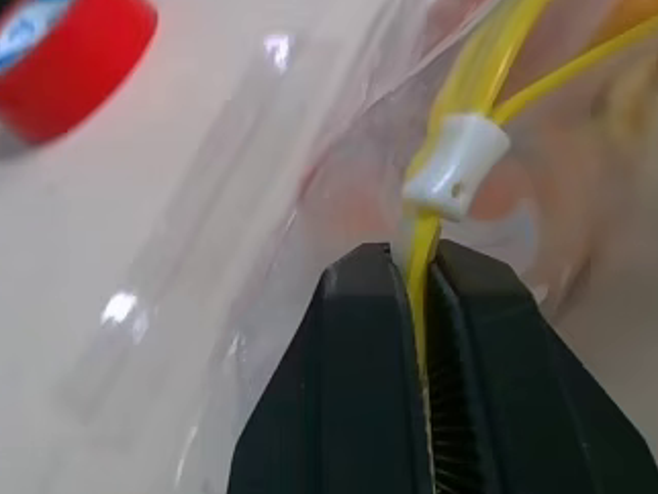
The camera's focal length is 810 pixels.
Point (x=462, y=268) sits 3.3 inches from the camera.
Relative to the camera, point (x=497, y=145) sits at a depth of 3.5 inches.
Going straight from point (x=92, y=354) to point (x=278, y=80) covers 4.9 inches.
In the comparison between point (x=68, y=390) and point (x=522, y=333), the closer to the camera is point (x=522, y=333).
The 3D distance between point (x=452, y=266) and point (x=497, y=145) comes to 0.6 inches.
Between point (x=278, y=80) and point (x=452, y=266), the one closer to the camera is point (x=452, y=266).
The distance between the lens and point (x=92, y=354) is 11.1 inches.
